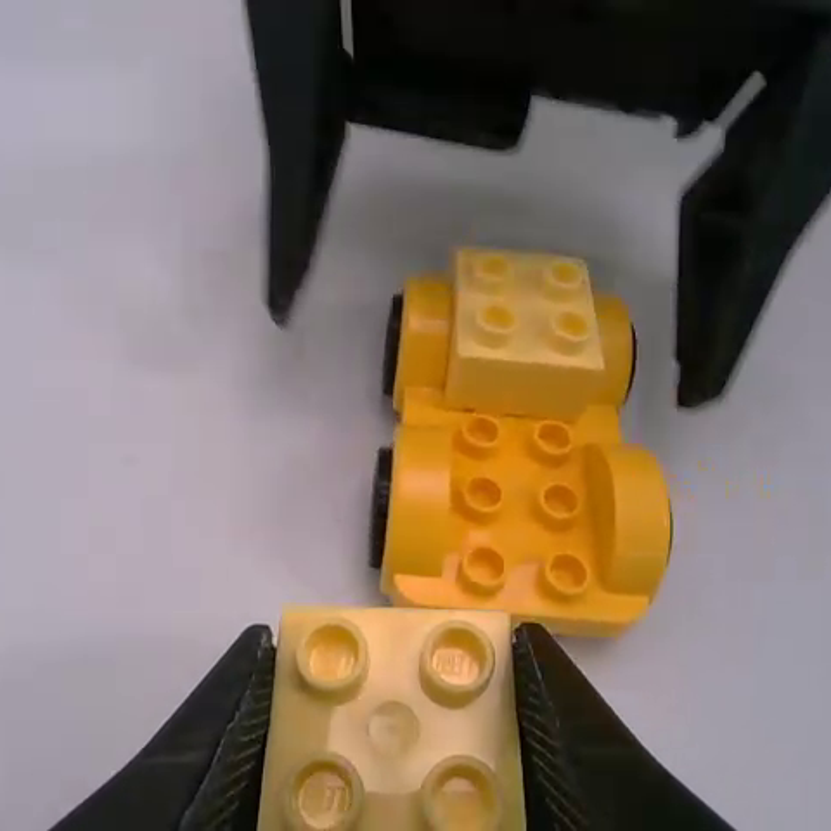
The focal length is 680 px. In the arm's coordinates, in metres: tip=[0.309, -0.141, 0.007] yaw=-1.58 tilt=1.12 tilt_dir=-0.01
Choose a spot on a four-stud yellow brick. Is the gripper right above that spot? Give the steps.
Four-stud yellow brick: at (395, 724)
Going straight down, the gripper lands at: (383, 667)
Gap right in the image: about 0.002 m
Gap up in the image: about -0.009 m
Image right, in the arm's axes = (cos(yaw), sin(yaw)) = (cos(-1.58), sin(-1.58)) = (-0.009, -1.000)
Image up, in the arm's axes = (-sin(yaw), cos(yaw)) = (1.000, -0.009)
Move = gap right * image right + gap up * image up = 0.002 * (-0.009, -1.000) + (-0.009) * (1.000, -0.009) = (-0.009, -0.002) m
Target = tip + move = (0.309, -0.141) + (-0.009, -0.002) = (0.300, -0.143) m
Length of the move = sqrt((-0.009)^2 + (-0.002)^2) = 0.009 m
Lined up (within 0.02 m)? 0.009 < 0.02, so yes
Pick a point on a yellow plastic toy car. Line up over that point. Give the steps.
Yellow plastic toy car: at (516, 502)
Going straight down, the gripper lands at: (383, 667)
Gap right in the image: about 0.029 m
Gap up in the image: about 0.043 m
Image right, in the arm's axes = (cos(yaw), sin(yaw)) = (cos(-1.58), sin(-1.58)) = (-0.009, -1.000)
Image up, in the arm's axes = (-sin(yaw), cos(yaw)) = (1.000, -0.009)
Move = gap right * image right + gap up * image up = 0.029 * (-0.009, -1.000) + 0.043 * (1.000, -0.009) = (0.043, -0.029) m
Target = tip + move = (0.309, -0.141) + (0.043, -0.029) = (0.352, -0.170) m
Length of the move = sqrt(0.043^2 + (-0.029)^2) = 0.052 m
Lined up already (within 0.02 m)? 0.052 >= 0.02, so no
